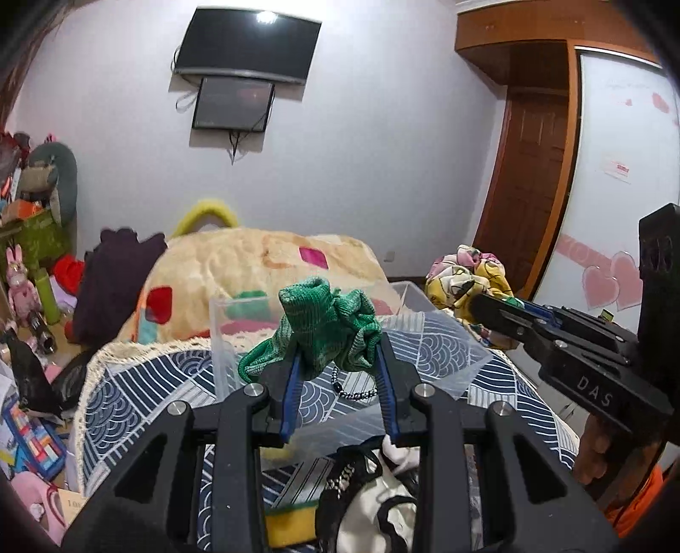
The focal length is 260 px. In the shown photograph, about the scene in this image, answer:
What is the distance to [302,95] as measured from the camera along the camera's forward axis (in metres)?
1.20

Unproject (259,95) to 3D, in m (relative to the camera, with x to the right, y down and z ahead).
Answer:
(-0.417, -0.920, 1.058)

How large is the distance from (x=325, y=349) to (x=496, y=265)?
0.418ft

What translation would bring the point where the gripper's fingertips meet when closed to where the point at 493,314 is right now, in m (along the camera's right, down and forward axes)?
(0.092, -0.011, 0.006)

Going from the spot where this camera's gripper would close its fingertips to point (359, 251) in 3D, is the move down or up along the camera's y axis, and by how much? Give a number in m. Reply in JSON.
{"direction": "up", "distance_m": 0.117}

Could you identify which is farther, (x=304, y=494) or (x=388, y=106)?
(x=388, y=106)

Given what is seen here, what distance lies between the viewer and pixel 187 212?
49.37 inches

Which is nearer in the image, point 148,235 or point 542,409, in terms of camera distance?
point 542,409

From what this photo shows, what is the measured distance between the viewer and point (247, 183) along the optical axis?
4.358 feet

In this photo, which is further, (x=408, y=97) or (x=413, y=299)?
(x=408, y=97)

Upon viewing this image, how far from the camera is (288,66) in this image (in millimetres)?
1036

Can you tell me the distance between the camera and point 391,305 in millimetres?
362

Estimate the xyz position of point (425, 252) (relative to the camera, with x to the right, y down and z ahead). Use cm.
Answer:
(72.0, -19.1, 213.7)

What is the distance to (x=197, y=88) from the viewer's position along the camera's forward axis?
0.95 m

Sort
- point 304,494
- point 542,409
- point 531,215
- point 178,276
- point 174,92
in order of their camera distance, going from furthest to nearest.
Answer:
1. point 531,215
2. point 174,92
3. point 178,276
4. point 542,409
5. point 304,494

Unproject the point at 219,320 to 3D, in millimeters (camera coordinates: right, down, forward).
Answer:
(-124, 46, 243)

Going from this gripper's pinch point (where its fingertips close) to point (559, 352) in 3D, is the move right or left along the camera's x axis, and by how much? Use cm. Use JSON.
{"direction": "right", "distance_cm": 9.4}

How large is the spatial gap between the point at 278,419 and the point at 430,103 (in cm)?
202.1

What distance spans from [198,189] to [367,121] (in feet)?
3.55

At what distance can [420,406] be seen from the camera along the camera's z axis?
2.77 inches

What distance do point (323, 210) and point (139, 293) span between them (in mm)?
1243

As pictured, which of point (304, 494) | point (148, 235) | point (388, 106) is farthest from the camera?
point (388, 106)

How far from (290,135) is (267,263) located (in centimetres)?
97.4

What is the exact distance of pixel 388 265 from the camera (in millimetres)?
2026

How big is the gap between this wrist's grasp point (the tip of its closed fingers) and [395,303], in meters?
0.24

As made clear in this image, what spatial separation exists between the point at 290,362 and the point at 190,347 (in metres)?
0.26

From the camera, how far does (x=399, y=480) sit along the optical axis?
16.6 cm
